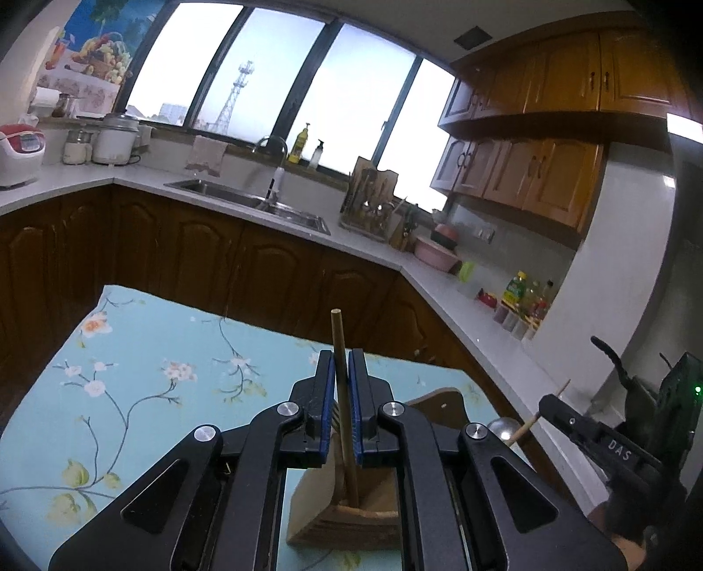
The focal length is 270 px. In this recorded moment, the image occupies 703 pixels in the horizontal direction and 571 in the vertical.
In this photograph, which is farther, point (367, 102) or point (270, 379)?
point (367, 102)

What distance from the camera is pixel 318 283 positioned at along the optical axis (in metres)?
1.20

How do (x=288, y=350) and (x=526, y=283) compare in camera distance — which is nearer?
(x=288, y=350)

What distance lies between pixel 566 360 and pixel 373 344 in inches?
33.66

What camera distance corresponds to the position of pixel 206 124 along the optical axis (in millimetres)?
1406

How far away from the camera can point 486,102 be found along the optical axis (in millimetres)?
1037

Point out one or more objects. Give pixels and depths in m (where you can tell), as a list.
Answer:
- rice cooker (20,152)
- dish rack (374,202): 1.436 m
- wooden utensil holder (352,514): 0.127 m
- sink (251,202)
- blue floral cloth (145,387): 0.251 m
- fork (337,338)

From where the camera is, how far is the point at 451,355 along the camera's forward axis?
73.9 centimetres

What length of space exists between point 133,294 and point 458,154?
5.743 feet

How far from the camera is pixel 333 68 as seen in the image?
1395 millimetres

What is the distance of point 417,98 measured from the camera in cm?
153.5

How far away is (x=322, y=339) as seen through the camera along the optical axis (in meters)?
1.32

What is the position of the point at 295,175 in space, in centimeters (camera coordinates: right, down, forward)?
(-25.6, -66.9, 149.4)

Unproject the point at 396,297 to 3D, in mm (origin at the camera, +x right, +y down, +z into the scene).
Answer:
(256, 37, 1189)

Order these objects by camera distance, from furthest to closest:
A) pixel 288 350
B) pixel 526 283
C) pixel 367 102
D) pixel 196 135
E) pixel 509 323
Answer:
pixel 367 102 > pixel 196 135 > pixel 526 283 > pixel 509 323 > pixel 288 350

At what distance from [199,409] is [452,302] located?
918 mm

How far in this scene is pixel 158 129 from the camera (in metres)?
1.22

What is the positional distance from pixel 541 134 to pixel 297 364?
130.3 centimetres
